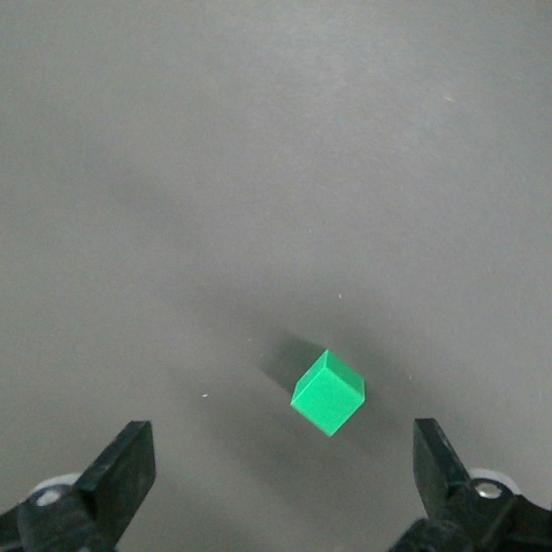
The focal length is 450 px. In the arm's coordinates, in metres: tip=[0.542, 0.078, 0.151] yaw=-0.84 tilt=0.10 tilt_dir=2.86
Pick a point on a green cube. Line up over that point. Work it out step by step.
Green cube: pixel (330, 391)
Going straight down, the gripper lands at: (316, 339)
Offset right in the picture ≈ 0.011 m
Offset up in the picture ≈ -0.025 m
Picture right, in the arm's axes = (cos(yaw), sin(yaw)) = (cos(-0.84), sin(-0.84)) = (0.667, -0.745)
Picture up, in the arm's axes = (-sin(yaw), cos(yaw)) = (0.745, 0.667)
Move = offset right × picture right + offset up × picture up = 0.011 × (0.667, -0.745) + (-0.025) × (0.745, 0.667) = (-0.011, -0.025) m
New position = tip + move = (0.542, 0.078) + (-0.011, -0.025) = (0.531, 0.053) m
Length of the move = √((-0.011)² + (-0.025)²) = 0.027 m
Lined up before moving (within 0.02 m)? 0.027 ≥ 0.02, so no
